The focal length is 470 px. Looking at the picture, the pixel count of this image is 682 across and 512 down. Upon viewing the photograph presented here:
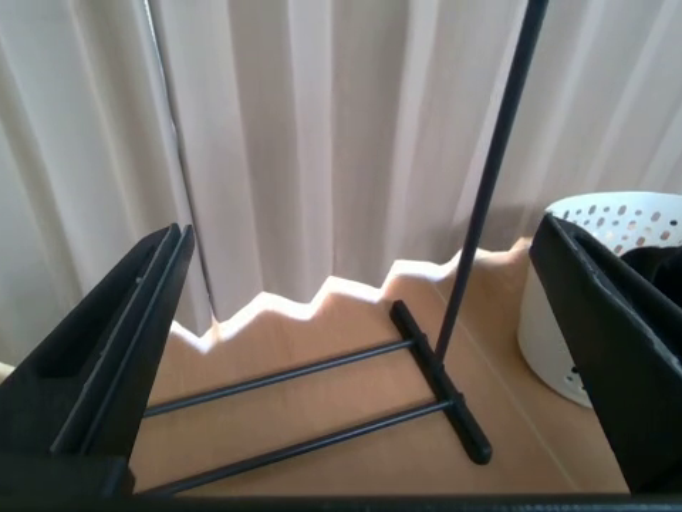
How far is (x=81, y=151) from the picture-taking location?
28.74 inches

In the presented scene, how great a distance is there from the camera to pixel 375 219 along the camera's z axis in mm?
1044

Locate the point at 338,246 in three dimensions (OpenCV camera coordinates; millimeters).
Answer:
(-7, -23, 1118)

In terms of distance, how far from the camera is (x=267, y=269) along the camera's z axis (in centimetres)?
105.8

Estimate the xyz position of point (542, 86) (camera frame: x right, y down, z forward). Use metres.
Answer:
(0.416, -0.353, 0.976)

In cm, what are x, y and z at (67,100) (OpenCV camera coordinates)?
(-40.8, -23.2, 67.8)

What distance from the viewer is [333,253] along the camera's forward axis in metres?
1.13

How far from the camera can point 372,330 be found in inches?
43.98

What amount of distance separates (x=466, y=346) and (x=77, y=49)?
3.103 ft

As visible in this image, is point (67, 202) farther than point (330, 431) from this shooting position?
No

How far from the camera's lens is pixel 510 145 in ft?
3.52

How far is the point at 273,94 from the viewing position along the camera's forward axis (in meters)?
0.77

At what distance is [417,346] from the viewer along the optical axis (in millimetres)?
1061

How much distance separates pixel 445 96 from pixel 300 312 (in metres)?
0.59

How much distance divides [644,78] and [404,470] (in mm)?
997

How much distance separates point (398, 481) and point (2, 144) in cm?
86.3

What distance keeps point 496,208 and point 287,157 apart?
60.5 centimetres

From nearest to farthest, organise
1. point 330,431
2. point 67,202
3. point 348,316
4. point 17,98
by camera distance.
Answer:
point 17,98
point 67,202
point 330,431
point 348,316

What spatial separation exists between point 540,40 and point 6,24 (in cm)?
89.4

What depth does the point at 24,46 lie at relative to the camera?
61.1 cm

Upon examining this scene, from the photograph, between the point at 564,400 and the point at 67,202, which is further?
the point at 564,400

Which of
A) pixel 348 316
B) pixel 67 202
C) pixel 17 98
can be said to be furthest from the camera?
pixel 348 316

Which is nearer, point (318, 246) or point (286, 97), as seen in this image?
point (286, 97)
